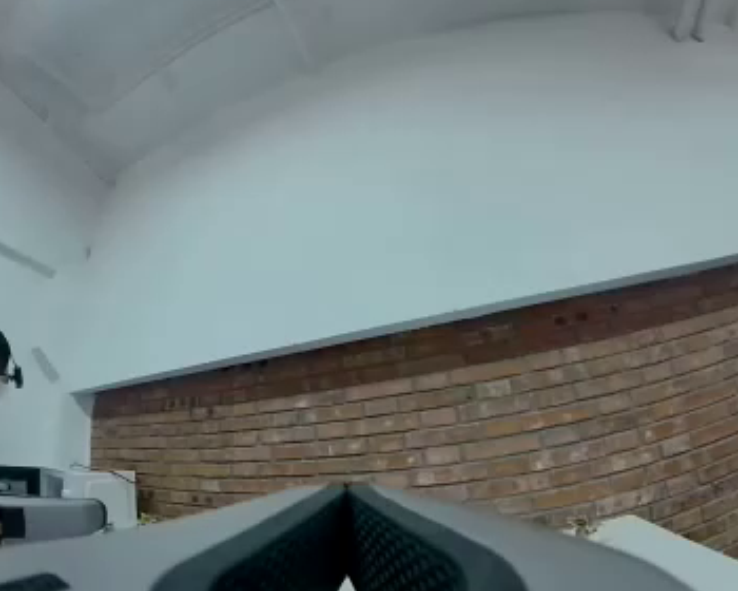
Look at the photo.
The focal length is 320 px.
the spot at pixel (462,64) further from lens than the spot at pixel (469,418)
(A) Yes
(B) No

A

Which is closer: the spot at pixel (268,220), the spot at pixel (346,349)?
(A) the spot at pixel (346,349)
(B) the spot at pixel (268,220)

A

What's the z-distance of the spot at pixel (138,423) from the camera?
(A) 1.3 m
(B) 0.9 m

A

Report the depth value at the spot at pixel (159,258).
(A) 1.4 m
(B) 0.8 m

A

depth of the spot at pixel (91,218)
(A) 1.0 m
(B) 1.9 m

B

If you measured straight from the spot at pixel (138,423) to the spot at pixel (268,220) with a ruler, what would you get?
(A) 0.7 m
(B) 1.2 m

B

